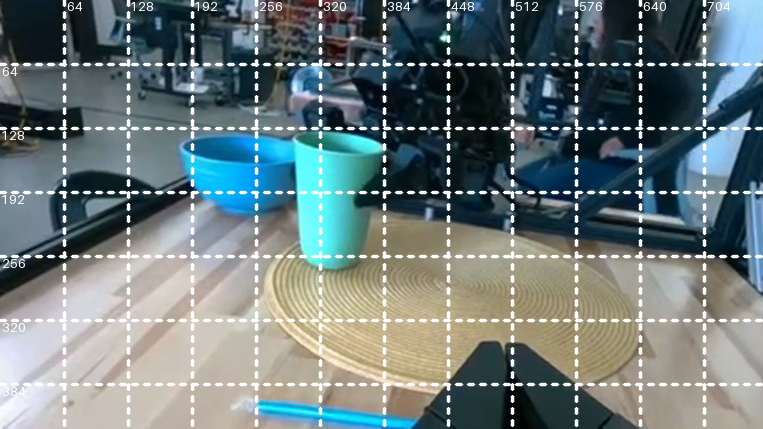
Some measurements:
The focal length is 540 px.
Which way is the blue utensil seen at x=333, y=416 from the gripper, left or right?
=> left
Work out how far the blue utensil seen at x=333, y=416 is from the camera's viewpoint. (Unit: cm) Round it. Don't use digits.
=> thirty-five centimetres
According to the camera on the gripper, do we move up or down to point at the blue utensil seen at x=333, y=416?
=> down
